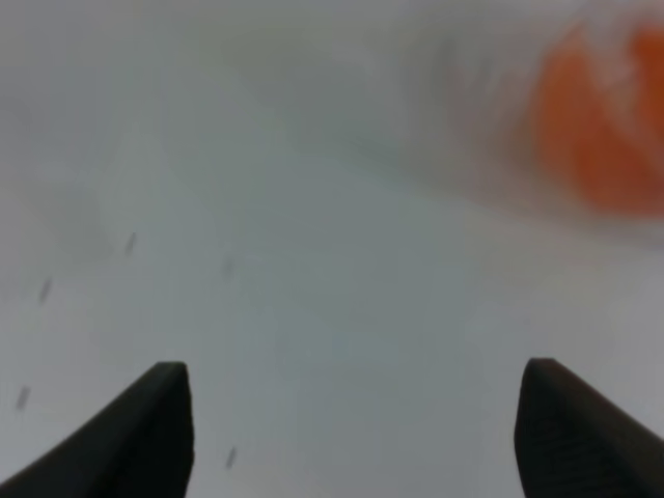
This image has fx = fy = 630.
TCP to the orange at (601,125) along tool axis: 3 inches
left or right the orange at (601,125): Right
